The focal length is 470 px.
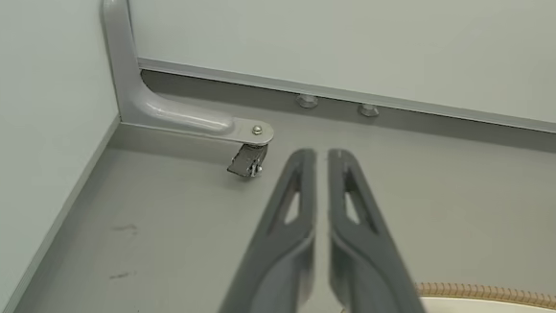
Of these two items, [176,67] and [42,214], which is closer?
[42,214]

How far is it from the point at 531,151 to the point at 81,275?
75.1cm

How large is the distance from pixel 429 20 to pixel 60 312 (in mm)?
602

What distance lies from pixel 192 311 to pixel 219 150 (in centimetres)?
26.3

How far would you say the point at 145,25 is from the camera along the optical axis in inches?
27.69

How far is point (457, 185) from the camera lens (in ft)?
2.416

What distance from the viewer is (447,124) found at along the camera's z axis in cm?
84.6

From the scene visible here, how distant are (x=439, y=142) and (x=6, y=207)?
657mm

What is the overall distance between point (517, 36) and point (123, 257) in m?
0.623

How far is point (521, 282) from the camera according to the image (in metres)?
0.616

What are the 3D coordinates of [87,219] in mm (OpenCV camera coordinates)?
(-247, 81, 629)

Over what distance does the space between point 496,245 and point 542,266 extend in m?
0.068

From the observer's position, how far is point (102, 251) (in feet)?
1.964

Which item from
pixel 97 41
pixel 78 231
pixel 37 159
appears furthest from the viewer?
pixel 78 231

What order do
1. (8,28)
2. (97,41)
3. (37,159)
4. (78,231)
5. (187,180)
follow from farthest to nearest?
(187,180) > (78,231) > (97,41) > (37,159) > (8,28)

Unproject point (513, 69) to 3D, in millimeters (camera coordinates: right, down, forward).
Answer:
(366, -135, 690)

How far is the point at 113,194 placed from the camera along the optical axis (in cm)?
66.1

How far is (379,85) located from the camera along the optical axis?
738mm

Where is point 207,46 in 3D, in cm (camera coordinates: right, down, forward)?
(-10.6, -17.1, 71.9)

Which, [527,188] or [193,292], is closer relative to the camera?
[193,292]

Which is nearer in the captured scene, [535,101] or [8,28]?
[8,28]

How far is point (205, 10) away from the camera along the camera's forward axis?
67.4 cm

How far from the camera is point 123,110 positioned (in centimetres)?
63.7
